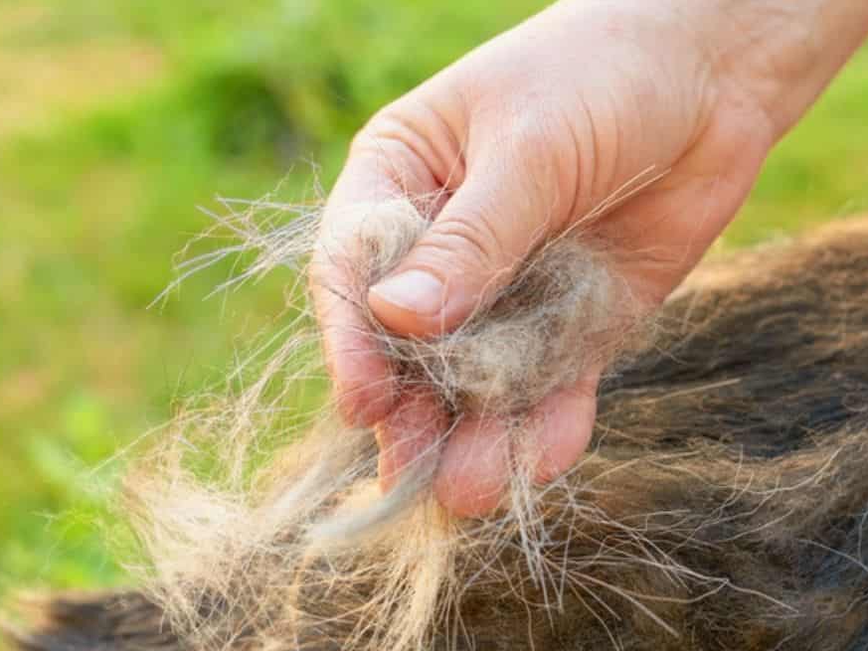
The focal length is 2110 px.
the clump of loose fur at pixel column 326, row 474 depth (from camera) - 52.4 cm
